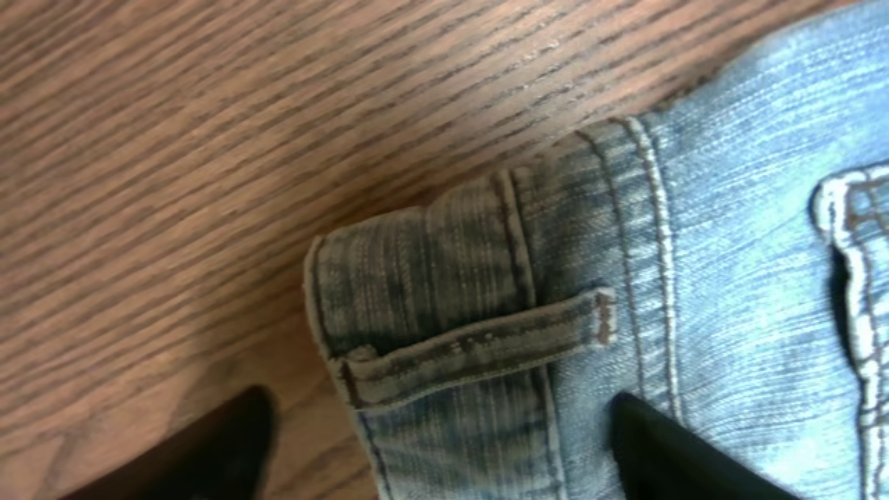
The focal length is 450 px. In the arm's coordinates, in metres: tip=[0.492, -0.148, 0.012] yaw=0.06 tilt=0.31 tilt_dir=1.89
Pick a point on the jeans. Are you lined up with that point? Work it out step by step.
Jeans: pixel (656, 265)
Going straight down, the gripper lands at: (448, 377)
Error right in the image ≈ 0.044 m
Error up in the image ≈ 0.031 m
Image right, in the arm's axes = (cos(yaw), sin(yaw)) = (cos(0.06), sin(0.06)) = (0.998, 0.060)
Image up, in the arm's axes = (-sin(yaw), cos(yaw)) = (-0.060, 0.998)
Move = error right × image right + error up × image up = 0.044 × (0.998, 0.060) + 0.031 × (-0.060, 0.998) = (0.042, 0.034) m
Goal = tip + move = (0.492, -0.148) + (0.042, 0.034) = (0.534, -0.114) m
Distance to move = √(0.042² + 0.034²) = 0.054 m
Lined up (within 0.02 m)? 0.054 ≥ 0.02, so no
